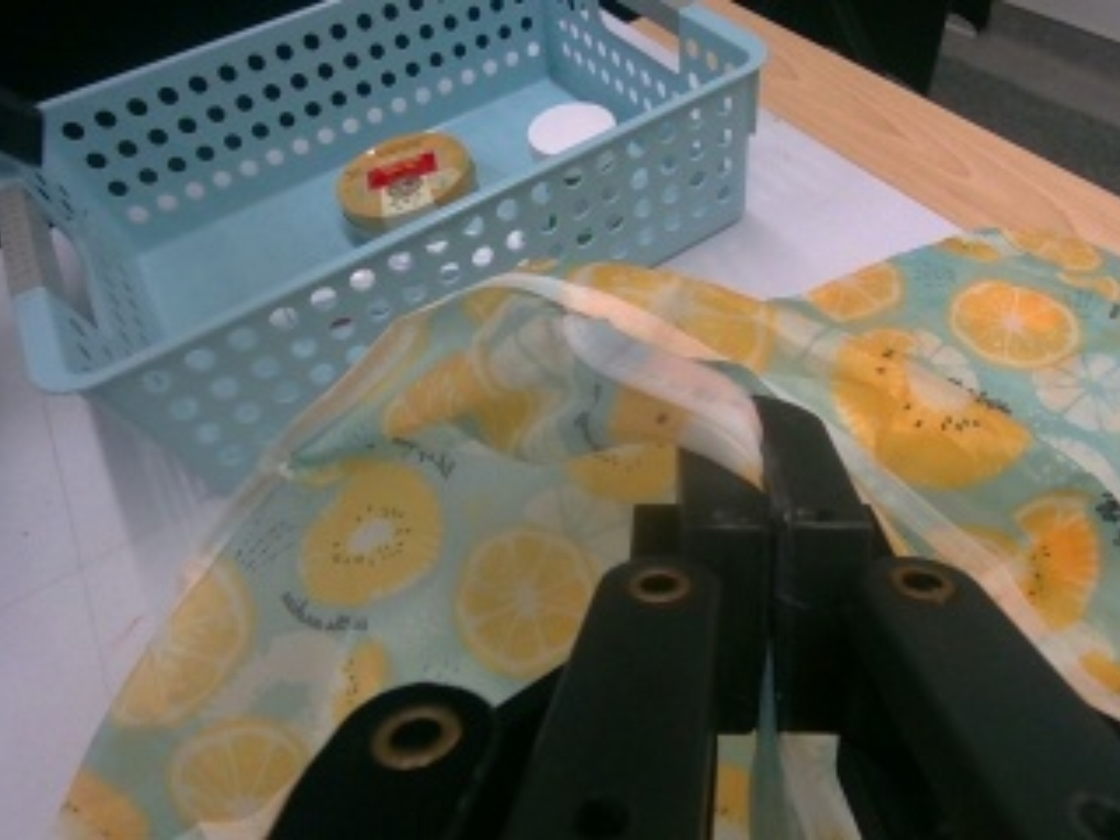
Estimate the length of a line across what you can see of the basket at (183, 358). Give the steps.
True size: about 28.1 cm
Opposite edges: (21, 335), (754, 76)
Size in pixels = sqrt((754 - 21)^2 + (335 - 76)^2) = 777 px
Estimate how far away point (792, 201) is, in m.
0.385
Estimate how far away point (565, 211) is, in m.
0.306
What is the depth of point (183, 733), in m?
0.210
